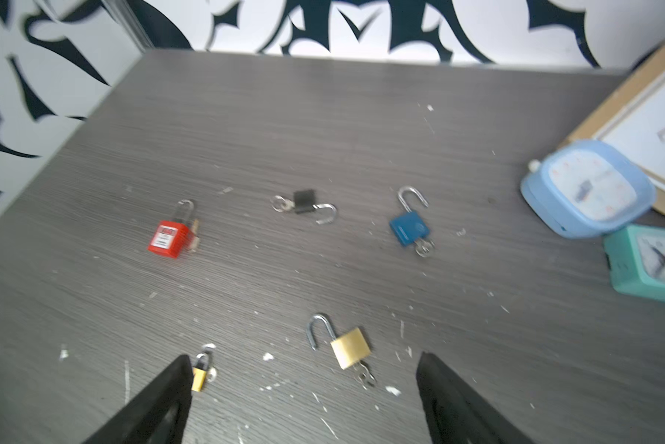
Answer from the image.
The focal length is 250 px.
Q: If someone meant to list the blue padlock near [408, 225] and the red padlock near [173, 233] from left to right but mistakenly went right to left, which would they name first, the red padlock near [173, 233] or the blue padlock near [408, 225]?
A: the blue padlock
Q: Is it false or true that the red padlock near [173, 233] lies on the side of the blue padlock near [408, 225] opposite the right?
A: true
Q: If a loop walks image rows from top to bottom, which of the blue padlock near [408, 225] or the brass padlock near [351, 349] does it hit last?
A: the brass padlock
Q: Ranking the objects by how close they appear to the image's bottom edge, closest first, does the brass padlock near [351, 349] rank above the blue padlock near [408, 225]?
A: yes
